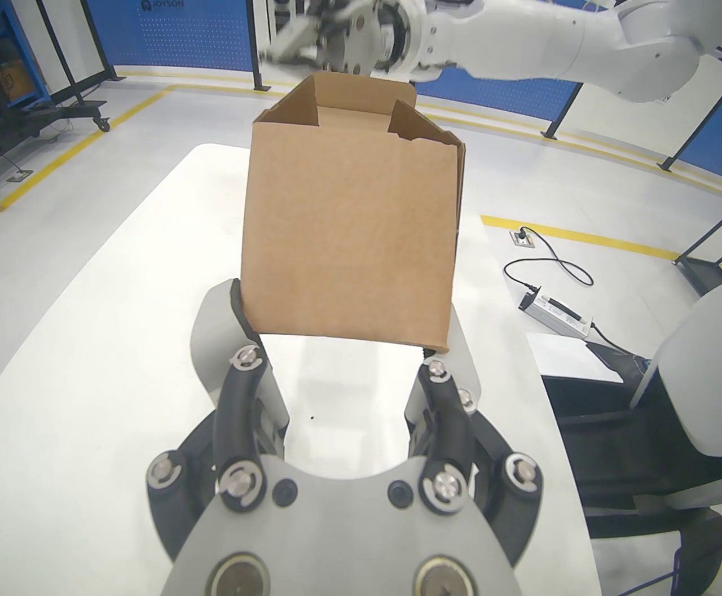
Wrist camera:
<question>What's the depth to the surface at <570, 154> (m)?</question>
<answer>About 2.35 m from the camera.</answer>
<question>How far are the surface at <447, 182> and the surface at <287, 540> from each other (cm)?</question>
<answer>Best guess: 12 cm.</answer>
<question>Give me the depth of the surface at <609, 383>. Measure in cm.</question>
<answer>Roughly 59 cm from the viewpoint.</answer>
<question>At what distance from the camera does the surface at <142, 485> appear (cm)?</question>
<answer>About 21 cm.</answer>
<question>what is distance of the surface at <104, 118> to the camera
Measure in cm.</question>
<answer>I'd say 177 cm.</answer>
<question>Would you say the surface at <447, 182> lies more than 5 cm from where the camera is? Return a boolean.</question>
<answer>true</answer>
